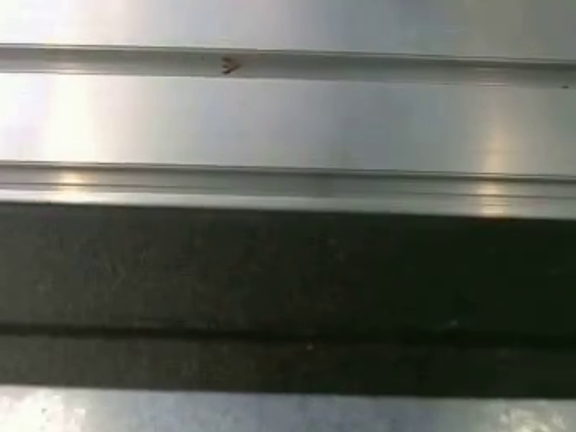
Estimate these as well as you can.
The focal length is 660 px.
Estimate the distance between the camera and the spot at pixel (415, 97).
Answer: 231 millimeters
Are the camera and the spot at pixel (551, 42) separated by more than 400 millimeters?
Answer: no
How far does the spot at pixel (395, 115) lie from the point of view of this shot?
Answer: 231 millimeters
Taking depth into account, what's the distance between the spot at pixel (135, 32) and the spot at pixel (372, 95)?
Answer: 84 millimeters
i need the depth for the spot at pixel (412, 2)
Answer: 232 millimeters
